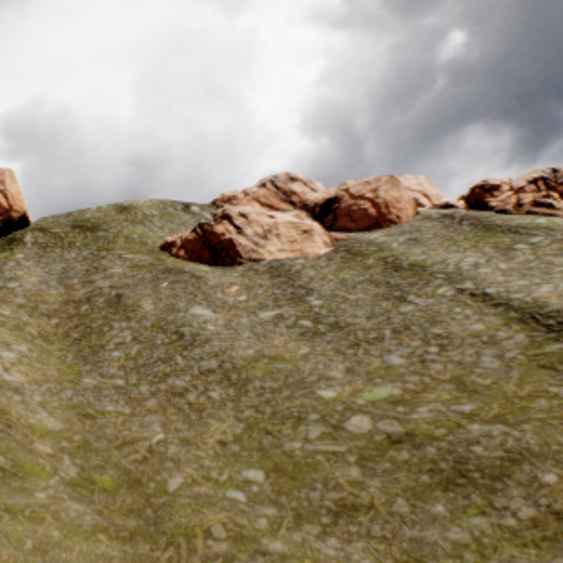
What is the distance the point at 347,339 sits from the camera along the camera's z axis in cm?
3733

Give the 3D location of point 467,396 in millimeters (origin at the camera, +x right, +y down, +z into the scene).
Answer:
(8179, 5258, 29164)

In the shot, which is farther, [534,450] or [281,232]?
[281,232]

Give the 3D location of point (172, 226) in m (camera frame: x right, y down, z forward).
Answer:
(-14.13, -6.94, 72.77)

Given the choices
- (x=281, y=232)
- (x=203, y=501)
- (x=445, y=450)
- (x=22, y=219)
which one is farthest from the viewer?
(x=22, y=219)

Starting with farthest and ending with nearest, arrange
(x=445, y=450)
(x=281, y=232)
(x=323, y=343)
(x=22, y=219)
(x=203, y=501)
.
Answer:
(x=22, y=219) > (x=281, y=232) > (x=323, y=343) > (x=445, y=450) > (x=203, y=501)

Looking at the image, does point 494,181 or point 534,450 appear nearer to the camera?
point 534,450

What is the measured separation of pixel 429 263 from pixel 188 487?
2735 centimetres

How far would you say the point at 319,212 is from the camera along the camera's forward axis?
2460 inches

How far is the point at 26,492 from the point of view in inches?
903

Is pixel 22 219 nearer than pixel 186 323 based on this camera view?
No

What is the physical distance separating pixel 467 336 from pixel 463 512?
538 inches

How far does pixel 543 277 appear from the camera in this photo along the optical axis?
39.3 m

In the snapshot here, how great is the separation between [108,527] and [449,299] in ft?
82.7

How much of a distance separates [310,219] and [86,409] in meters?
36.1

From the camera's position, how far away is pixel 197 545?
853 inches

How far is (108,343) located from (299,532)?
73.0 feet

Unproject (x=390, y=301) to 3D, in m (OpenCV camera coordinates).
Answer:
(6.82, 1.31, 40.84)

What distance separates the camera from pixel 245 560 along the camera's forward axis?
21016 millimetres

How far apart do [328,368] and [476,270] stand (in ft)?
47.5

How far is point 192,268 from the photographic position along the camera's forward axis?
54.8 meters

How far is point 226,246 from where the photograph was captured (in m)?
57.1

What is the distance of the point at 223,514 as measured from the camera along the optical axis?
23394mm
